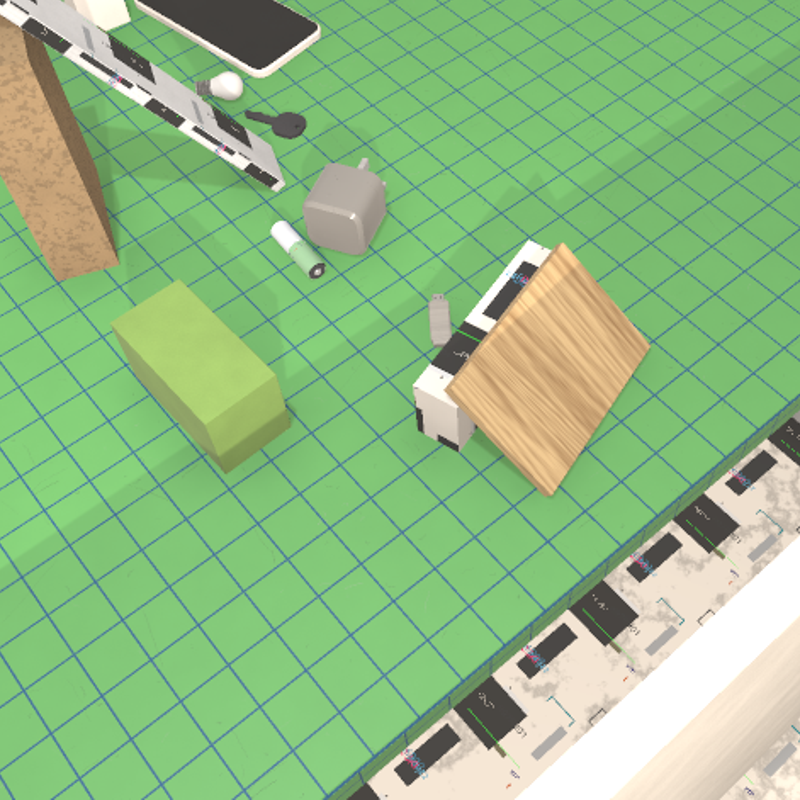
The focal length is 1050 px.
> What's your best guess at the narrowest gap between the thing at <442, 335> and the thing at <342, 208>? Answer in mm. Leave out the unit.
59
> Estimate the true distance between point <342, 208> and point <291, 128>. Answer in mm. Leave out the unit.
140
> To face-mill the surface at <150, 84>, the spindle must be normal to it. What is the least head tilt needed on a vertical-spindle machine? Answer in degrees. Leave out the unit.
55
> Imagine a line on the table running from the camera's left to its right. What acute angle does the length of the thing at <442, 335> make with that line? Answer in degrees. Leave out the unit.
87
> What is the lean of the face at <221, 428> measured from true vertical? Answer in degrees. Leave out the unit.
0
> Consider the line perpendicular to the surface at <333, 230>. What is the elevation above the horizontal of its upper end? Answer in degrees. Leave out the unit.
0
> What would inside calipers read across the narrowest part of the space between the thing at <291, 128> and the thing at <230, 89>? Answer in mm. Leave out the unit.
14
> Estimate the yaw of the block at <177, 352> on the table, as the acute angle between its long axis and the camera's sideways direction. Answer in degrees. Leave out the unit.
49
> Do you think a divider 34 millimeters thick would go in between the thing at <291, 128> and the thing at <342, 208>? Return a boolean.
True
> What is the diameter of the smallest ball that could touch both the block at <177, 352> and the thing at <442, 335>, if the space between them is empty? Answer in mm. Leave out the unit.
107
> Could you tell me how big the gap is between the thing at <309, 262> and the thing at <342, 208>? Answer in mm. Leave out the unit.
5
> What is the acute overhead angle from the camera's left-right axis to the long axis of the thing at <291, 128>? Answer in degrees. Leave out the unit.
24
